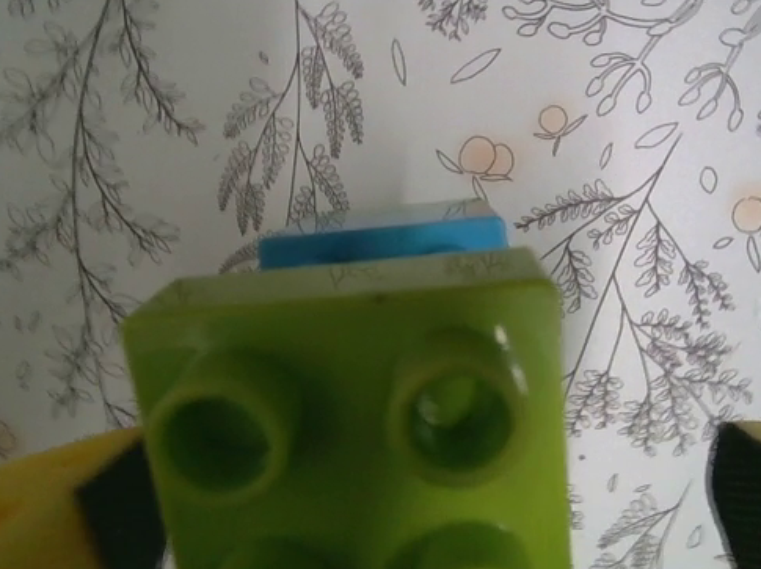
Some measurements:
To center on the green toy block, the arm must translate left.
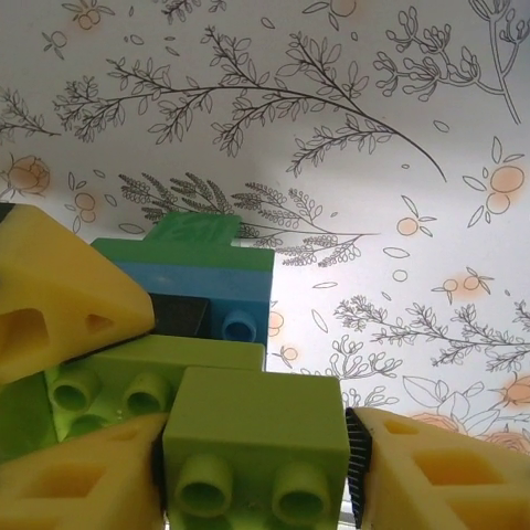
To center on the small lime-green lego brick near (130, 380), the arm must translate left.
